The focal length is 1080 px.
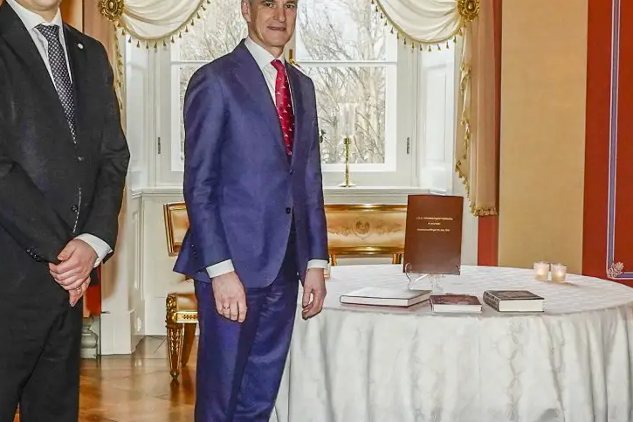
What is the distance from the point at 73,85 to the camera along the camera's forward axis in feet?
8.28

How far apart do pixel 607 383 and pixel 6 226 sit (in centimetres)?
182

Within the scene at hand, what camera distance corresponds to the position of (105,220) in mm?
2538

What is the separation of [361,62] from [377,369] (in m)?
3.49

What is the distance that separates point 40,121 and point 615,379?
1.85 meters

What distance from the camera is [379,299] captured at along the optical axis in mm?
3200

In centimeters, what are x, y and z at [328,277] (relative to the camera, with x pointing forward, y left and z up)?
(367, -4, -23)

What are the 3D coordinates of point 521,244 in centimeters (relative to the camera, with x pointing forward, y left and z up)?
(575, -111, -18)

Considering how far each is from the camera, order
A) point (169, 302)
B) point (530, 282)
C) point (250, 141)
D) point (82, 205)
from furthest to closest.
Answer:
1. point (169, 302)
2. point (530, 282)
3. point (250, 141)
4. point (82, 205)

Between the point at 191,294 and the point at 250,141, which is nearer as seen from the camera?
the point at 250,141

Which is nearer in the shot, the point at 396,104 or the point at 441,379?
the point at 441,379

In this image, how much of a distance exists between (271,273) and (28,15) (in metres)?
0.95

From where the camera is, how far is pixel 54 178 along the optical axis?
2449mm

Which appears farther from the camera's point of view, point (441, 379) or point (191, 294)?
point (191, 294)

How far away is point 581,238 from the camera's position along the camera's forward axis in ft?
19.0

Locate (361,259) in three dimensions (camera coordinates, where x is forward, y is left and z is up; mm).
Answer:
(6174, -256, -276)

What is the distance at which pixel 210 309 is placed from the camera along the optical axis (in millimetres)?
2987

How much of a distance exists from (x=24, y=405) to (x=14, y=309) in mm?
286

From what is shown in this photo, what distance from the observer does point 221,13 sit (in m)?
6.31

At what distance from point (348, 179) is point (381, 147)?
1.00 feet

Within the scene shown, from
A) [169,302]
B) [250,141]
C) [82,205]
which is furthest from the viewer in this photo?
[169,302]

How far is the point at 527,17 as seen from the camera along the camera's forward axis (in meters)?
5.71

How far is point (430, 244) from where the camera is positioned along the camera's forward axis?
3.43m
